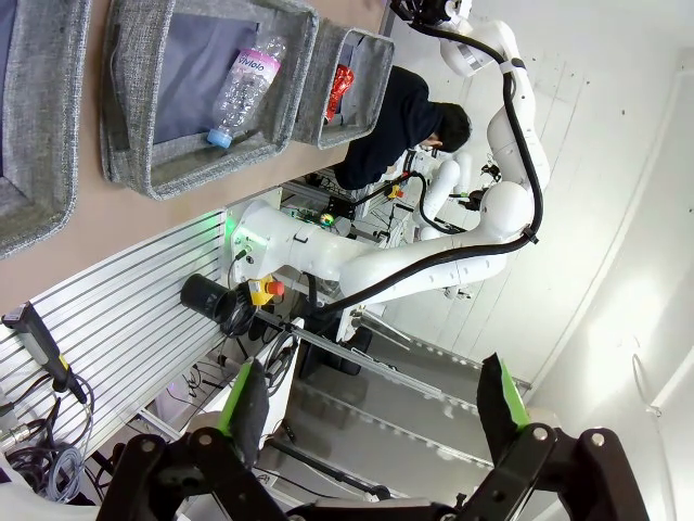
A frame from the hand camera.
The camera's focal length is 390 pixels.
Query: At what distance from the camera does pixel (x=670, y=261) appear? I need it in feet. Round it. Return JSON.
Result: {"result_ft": 7}
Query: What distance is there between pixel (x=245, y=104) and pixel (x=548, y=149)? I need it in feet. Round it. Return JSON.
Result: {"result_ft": 11}
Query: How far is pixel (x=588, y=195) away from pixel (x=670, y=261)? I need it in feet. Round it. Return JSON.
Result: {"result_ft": 4}
